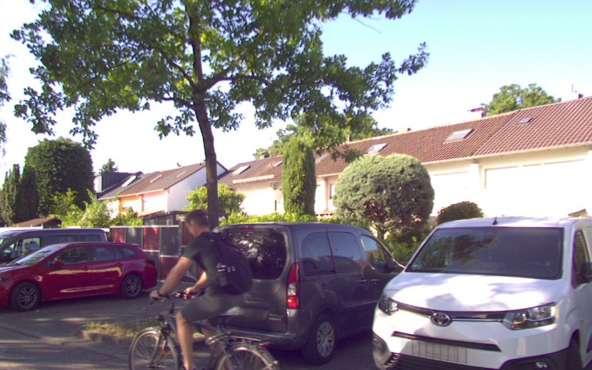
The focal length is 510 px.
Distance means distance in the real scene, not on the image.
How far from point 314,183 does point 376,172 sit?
4.94m

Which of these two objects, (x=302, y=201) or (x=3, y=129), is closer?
(x=3, y=129)

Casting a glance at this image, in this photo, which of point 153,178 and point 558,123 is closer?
point 558,123

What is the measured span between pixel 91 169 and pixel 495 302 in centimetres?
3538

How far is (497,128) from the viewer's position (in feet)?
93.0

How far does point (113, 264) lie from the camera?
1191 cm

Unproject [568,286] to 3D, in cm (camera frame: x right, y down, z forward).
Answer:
(244, 90, 487)

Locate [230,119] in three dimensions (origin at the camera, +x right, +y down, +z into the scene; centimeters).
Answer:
(-125, -120, 961)

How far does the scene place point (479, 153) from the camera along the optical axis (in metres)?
25.8

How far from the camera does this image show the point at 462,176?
26.9 meters

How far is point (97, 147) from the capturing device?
8375 mm

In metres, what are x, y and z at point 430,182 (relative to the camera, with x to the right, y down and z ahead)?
(5.02, -0.06, 20.17)

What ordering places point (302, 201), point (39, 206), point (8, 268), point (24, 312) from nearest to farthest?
point (24, 312), point (8, 268), point (302, 201), point (39, 206)

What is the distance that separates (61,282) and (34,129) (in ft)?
13.7

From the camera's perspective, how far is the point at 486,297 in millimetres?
4686

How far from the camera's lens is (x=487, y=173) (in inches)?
1022

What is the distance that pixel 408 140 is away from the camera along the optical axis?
33004 mm

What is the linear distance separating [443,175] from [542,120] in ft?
16.7

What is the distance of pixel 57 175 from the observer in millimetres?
33196

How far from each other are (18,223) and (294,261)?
25.0 meters

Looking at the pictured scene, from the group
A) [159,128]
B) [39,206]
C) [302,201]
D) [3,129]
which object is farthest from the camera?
[39,206]

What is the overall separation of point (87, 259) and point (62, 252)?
60cm

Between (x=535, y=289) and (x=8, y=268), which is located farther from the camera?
(x=8, y=268)
